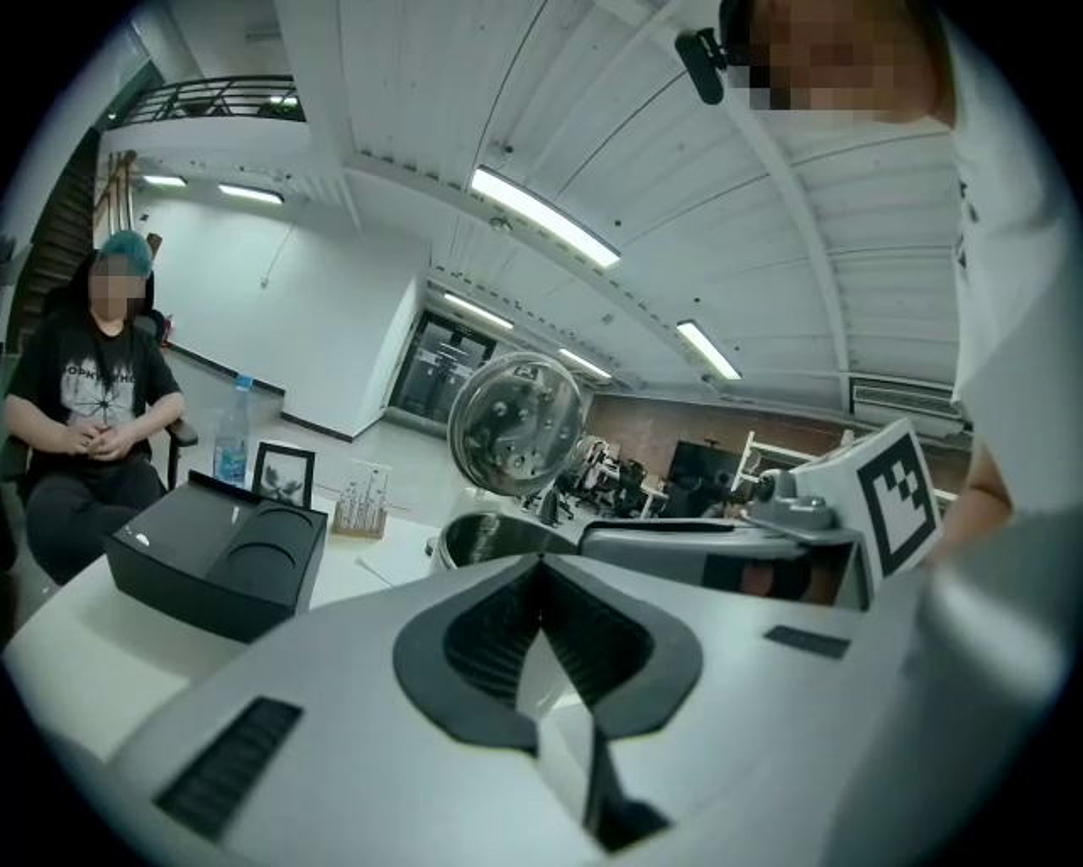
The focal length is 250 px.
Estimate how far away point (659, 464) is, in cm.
418.1
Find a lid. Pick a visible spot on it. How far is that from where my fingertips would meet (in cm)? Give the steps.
Where the fingertips would meet: pixel (556, 549), depth ~ 11.0 cm
Lid: pixel (516, 414), depth ~ 20.2 cm
Forward = object depth - fingertip depth = 20.2 - 11.0 = 9.2 cm
Right of the fingertips ~ -2.6 cm
Down from the fingertips ~ -6.8 cm
Distance = sqrt(forward**2 + right**2 + down**2) = sqrt(9.2**2 + (-2.6)**2 + (-6.8)**2) = 11.7 cm
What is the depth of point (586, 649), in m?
0.078
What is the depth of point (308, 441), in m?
2.369
